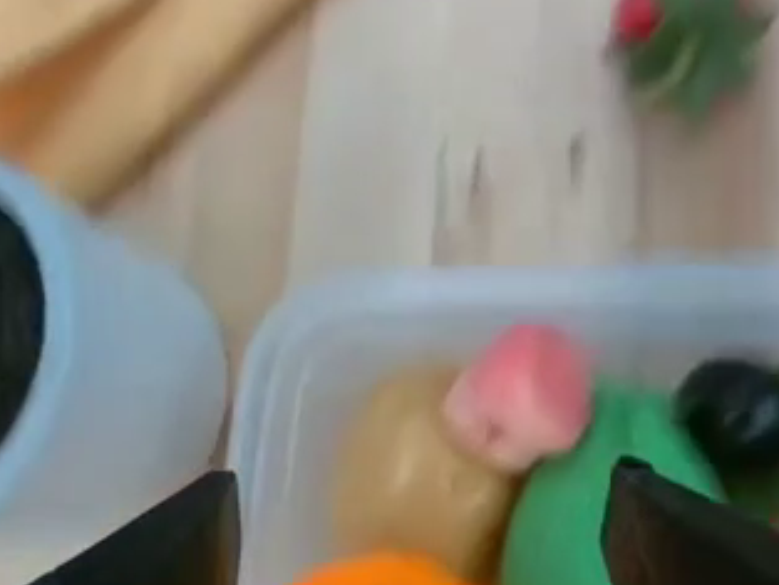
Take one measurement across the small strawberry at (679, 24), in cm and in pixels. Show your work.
Actual size: about 3.4 cm
Edge pixels: (618, 0), (751, 53)
Size in pixels = sqrt((751 - 618)^2 + (53 - 0)^2) = 143 px
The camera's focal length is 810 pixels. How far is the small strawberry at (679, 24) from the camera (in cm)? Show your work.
Distance = focal length * actual size / size in pixels = 810 * 3.4 / 143 = 19.3 cm
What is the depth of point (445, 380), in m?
0.17
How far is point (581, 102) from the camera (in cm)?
21.8
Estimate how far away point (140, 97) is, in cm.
25.4
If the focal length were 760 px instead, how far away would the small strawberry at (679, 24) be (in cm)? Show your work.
Distance = focal length * actual size / size in pixels = 760 * 3.4 / 143 = 18.1 cm
